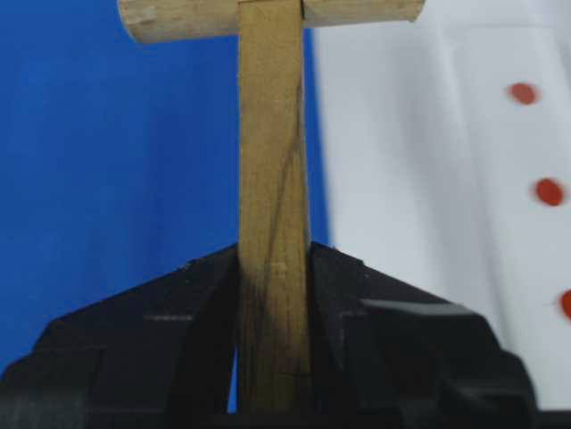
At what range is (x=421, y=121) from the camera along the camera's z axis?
1.130 ft

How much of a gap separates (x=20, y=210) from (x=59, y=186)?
2.5 centimetres

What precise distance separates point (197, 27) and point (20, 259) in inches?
8.47

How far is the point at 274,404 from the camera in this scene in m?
0.129

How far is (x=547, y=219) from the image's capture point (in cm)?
29.7

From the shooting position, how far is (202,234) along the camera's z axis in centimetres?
32.4

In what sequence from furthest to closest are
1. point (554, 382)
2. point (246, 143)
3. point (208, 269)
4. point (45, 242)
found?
point (45, 242)
point (554, 382)
point (246, 143)
point (208, 269)

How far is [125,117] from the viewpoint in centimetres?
36.1

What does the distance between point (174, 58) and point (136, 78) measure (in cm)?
2.8

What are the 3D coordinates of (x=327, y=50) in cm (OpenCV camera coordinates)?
(2.9, -11.0, 36.9)

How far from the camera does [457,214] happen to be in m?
0.317

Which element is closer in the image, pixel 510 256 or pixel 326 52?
pixel 510 256

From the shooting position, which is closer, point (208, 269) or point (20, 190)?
point (208, 269)

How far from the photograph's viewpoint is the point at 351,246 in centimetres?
31.1

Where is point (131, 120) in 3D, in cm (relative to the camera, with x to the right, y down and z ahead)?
(-9.3, -6.4, 35.9)

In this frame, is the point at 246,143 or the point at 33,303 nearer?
the point at 246,143

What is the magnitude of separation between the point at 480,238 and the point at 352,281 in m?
0.227

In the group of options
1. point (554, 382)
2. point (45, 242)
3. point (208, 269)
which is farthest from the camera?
point (45, 242)

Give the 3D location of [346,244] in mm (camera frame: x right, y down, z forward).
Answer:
(35, 12, 312)

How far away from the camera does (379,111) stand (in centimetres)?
34.8

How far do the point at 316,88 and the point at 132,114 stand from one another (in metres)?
0.116

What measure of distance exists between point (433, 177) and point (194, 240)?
13.9 cm

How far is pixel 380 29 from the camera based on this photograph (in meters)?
0.376
